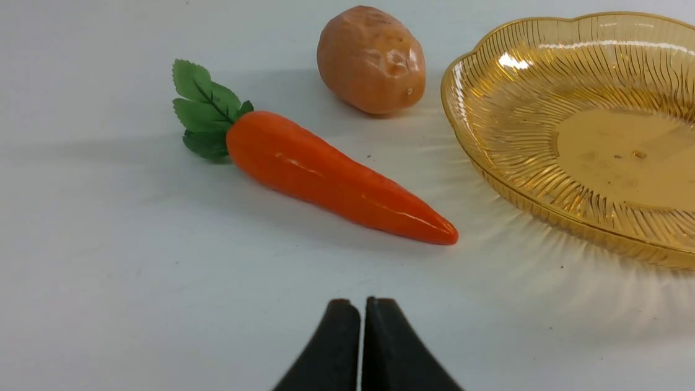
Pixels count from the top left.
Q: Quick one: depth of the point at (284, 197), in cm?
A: 33.5
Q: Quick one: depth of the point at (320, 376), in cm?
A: 8.4
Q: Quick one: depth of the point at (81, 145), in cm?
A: 37.9
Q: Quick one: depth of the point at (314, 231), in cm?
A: 31.4
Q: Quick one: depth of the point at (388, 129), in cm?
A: 38.7
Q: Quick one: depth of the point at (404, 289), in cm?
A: 28.1
